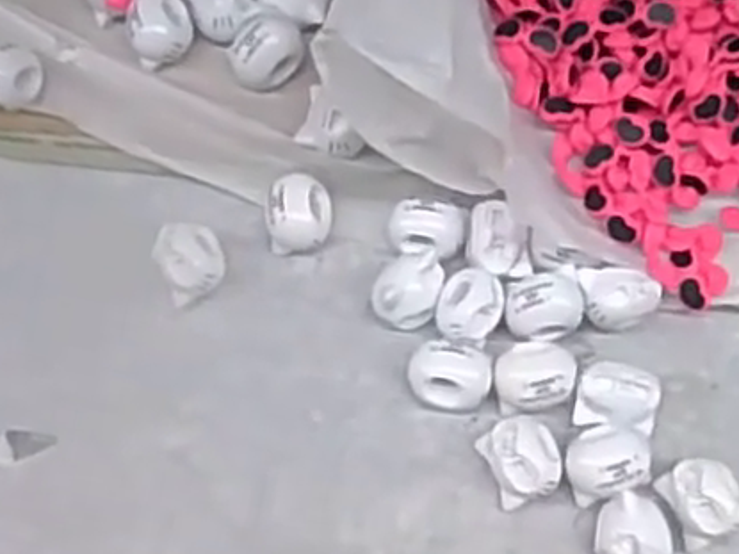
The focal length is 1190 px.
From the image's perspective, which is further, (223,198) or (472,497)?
(223,198)

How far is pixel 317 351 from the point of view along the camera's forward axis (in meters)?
0.389

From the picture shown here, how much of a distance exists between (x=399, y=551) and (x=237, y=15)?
191 millimetres

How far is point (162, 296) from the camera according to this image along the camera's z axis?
1.304 feet

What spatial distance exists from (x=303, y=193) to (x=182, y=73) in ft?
0.216

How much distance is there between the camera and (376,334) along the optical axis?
392 mm

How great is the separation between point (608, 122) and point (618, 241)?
0.040 metres

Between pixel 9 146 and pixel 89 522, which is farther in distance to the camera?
pixel 9 146

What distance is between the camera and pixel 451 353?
367mm

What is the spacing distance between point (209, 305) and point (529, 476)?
4.79 inches

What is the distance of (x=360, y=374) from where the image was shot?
0.385 m

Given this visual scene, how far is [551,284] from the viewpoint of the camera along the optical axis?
0.376m

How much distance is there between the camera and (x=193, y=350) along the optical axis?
0.389m

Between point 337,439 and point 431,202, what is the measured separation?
0.275 ft

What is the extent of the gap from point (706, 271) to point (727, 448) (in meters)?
0.059

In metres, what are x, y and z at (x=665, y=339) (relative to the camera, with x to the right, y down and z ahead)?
(0.099, 0.021, 0.390)

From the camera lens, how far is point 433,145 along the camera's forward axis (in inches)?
14.78

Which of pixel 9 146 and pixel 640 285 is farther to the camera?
pixel 9 146

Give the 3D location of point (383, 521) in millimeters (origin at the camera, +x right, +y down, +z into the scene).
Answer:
(4, 74, 360)

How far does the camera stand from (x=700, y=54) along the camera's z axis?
395 mm

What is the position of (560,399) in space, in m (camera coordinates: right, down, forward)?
(0.059, 0.038, 0.366)
